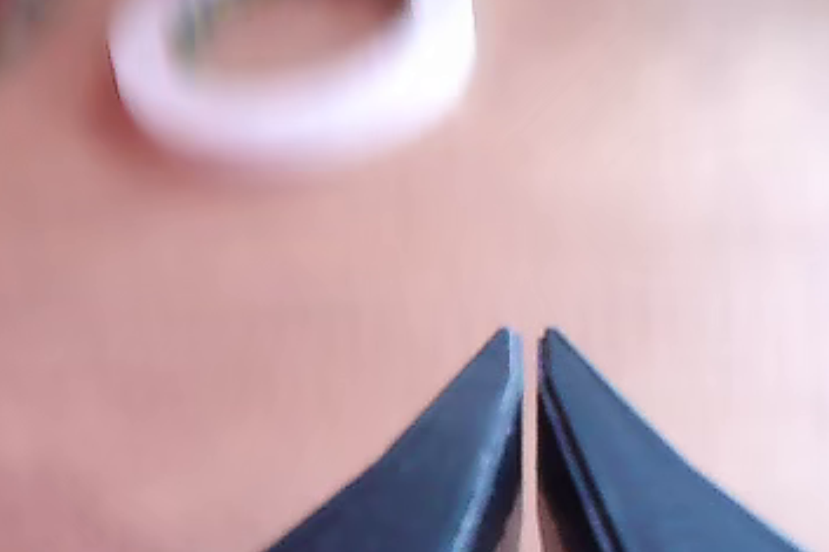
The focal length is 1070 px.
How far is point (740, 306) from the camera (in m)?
0.253
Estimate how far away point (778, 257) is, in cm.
26.3
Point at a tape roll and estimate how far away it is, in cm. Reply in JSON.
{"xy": [346, 109], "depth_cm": 30.6}
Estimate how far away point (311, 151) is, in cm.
30.5
